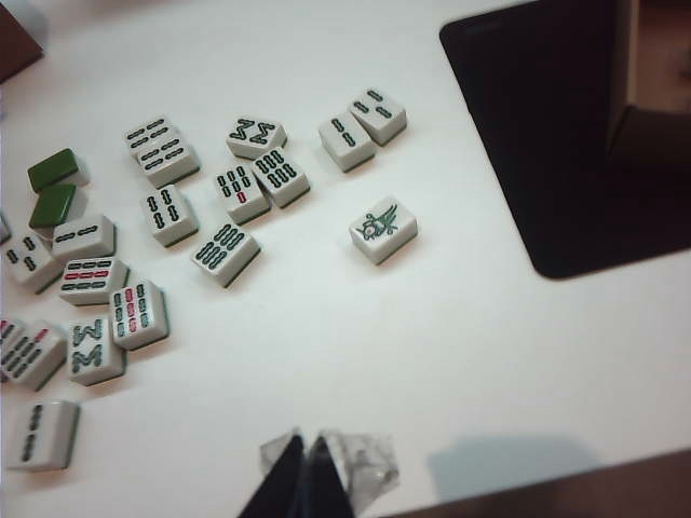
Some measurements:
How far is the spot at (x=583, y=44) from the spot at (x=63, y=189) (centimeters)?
approx 48.7cm
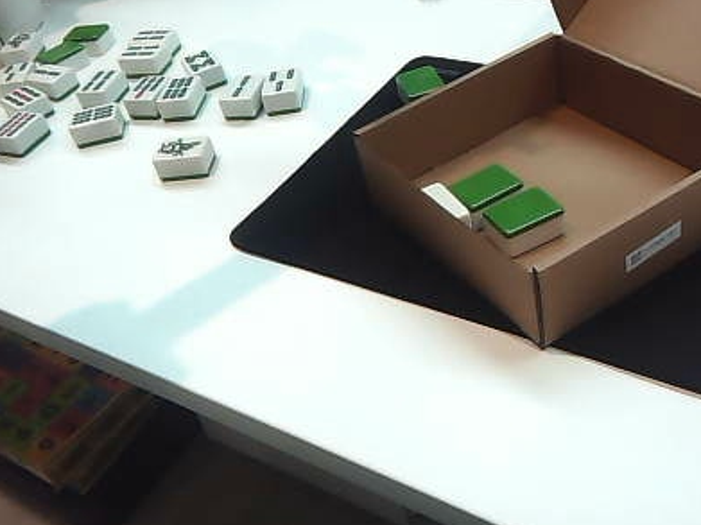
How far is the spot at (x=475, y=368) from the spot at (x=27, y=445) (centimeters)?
approx 105.2cm
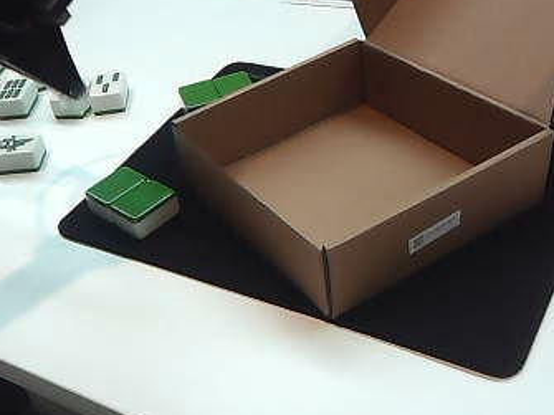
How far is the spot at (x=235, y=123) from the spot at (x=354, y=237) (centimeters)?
approx 19.6cm
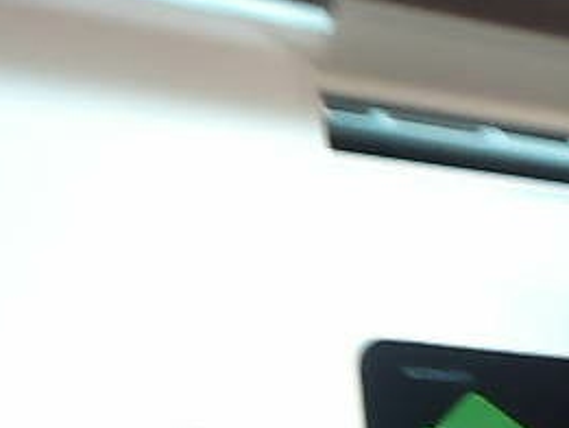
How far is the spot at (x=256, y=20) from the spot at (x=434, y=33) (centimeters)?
approx 12.9cm
